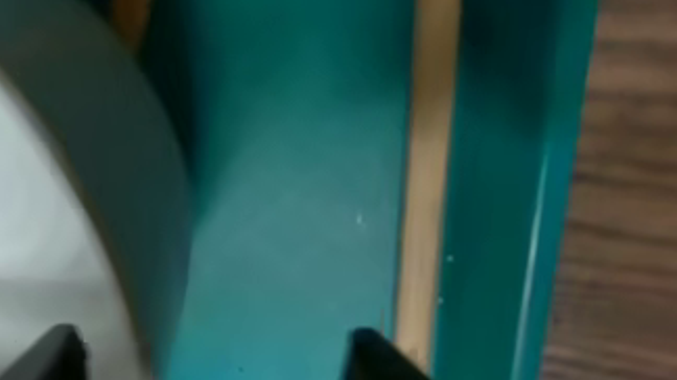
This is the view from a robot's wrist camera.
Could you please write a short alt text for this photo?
A blurry close-up of a teal surface with a raised edge, a light wooden strip and a pale rounded object.

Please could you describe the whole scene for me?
The photo looks closely at a teal, tray-like surface with a light tan strip running up it and a rounded white and grey object on the left. A brown wood-grain surface shows on the right, and dark gripper tips appear along the bottom. The image is rather blurry, so fine details are hard to make out.

What's the depth to the point near (437, 55)?
4.6 in.

Where along the depth axis is the spot at (464, 176), counting from the camera?
5.1 in.

From the viewpoint of this shot, is the spot at (331, 372) under 10 in away? Write 1 for yes and 0 for no.
1

Quick check: how far is the point near (437, 55) from the spot at (464, 176)?
0.9 in.

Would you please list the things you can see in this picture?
I can see a teal tray-like surface, a pale tan strip, a rounded white and grey object, a brown wood-grain surface and dark gripper tips.

